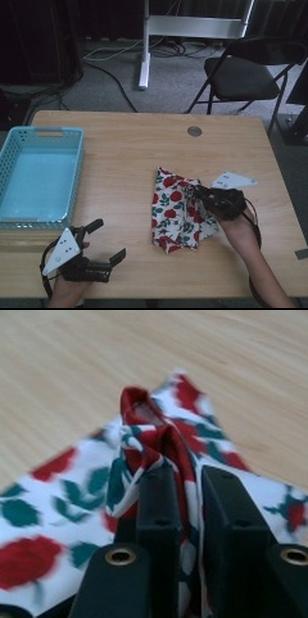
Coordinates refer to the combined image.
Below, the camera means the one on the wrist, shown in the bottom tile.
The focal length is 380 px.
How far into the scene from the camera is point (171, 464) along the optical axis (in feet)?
0.379

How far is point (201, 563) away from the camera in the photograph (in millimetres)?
92

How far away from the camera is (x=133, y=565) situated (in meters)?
0.068

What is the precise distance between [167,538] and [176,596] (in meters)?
0.013

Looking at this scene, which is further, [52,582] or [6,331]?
[6,331]

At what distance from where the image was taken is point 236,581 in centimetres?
7.7

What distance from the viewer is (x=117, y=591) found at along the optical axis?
6.1 cm

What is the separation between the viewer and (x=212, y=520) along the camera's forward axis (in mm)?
86

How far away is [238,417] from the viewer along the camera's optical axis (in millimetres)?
262

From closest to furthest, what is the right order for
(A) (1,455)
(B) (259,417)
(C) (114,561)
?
(C) (114,561) < (A) (1,455) < (B) (259,417)

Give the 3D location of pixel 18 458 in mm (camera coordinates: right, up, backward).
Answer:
(-82, 3, -224)

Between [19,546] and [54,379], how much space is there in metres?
0.145

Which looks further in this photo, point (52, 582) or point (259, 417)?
point (259, 417)

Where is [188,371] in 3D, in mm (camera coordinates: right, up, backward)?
(27, 72, -294)

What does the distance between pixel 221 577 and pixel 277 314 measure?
349 millimetres

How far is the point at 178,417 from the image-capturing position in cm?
23.2
